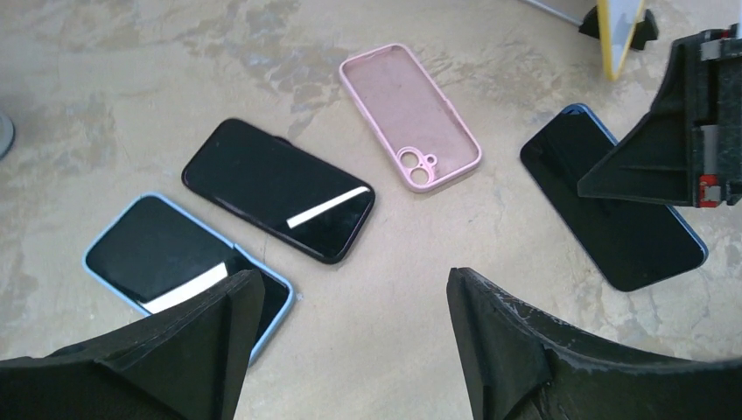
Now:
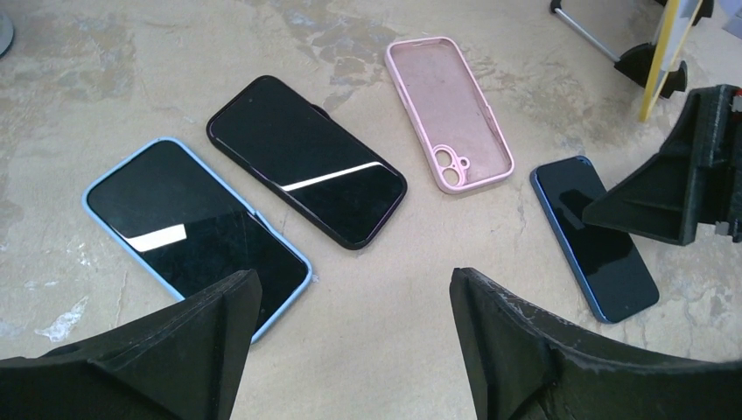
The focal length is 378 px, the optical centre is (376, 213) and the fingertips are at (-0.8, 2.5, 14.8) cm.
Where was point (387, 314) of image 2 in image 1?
[374, 320]
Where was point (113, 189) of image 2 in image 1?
[108, 247]
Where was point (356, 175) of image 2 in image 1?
[324, 193]
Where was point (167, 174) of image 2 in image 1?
[152, 226]
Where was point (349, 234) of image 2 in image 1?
[325, 250]
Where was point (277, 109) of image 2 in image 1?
[243, 147]
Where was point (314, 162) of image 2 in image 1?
[283, 188]
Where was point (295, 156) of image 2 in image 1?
[265, 186]
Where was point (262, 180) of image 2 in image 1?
[239, 214]
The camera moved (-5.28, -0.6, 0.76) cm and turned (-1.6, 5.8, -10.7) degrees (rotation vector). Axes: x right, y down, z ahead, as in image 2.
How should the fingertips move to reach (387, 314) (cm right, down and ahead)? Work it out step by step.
In image 1: (374, 320)
Lens distortion: small
Without the rotation = (374, 320) rotated by (1.6, -5.8, 10.7) degrees = (317, 304)
Shift in x = 317 − 387 = -70 px
Pixels from centre = 317 − 376 = -59 px
Depth = (focal length × move right − pixels from centre × move ahead) ÷ shift = (378 × (-5.28) − (-59) × 0.76) ÷ (-70) = (-1995.84 − (-44.84)) ÷ (-70) = -1951 ÷ (-70) = 27.9 cm
Right of the camera = (x − centre x) × depth ÷ focal length = (387 − 376) × 27.9 ÷ 378 = 0.8 cm
Down from the camera = (y − centre y) × depth ÷ focal length = (314 − 213) × 27.9 ÷ 378 = 7.5 cm
Offset = (right, down, depth) − fingertips = (0.8, 7.5, 27.9) − (-0.8, 2.5, 14.8) = (1.6, 5.0, 13.1) cm
Is that point where the fingertips would close? no
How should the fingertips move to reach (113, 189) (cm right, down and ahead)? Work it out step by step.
In image 1: (108, 247)
Lens distortion: small
Without the rotation = (108, 247) rotated by (1.6, -5.8, 10.7) degrees = (45, 181)
Shift in x = 45 − 113 = -68 px
Pixels from centre = 45 − 376 = -331 px
Depth = (focal length × move right − pixels from centre × move ahead) ÷ shift = (378 × (-5.28) − (-331) × 0.76) ÷ (-68) = (-1995.84 − (-251.56)) ÷ (-68) = -1744.28 ÷ (-68) = 25.7 cm
Right of the camera ≈ -18.2 cm
Down from the camera ≈ -1.7 cm
Offset = (right, down, depth) − fingertips = (-18.2, -1.7, 25.7) − (-0.8, 2.5, 14.8) = (-17.4, -4.2, 10.9) cm
Is that point where the fingertips would close? no
